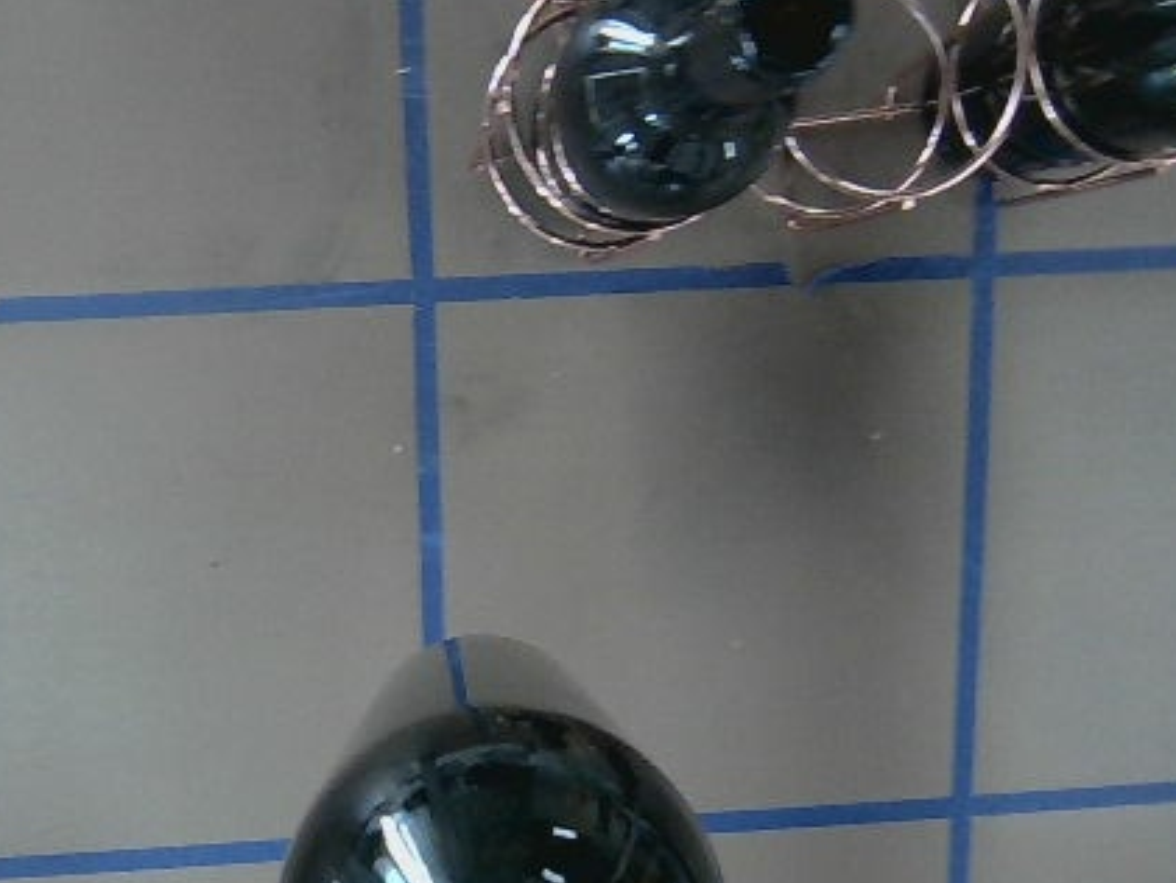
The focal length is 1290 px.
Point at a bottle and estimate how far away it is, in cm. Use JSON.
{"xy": [674, 146], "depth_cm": 35.7}
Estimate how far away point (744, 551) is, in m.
0.559
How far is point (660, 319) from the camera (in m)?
0.540
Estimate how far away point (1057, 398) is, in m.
0.554
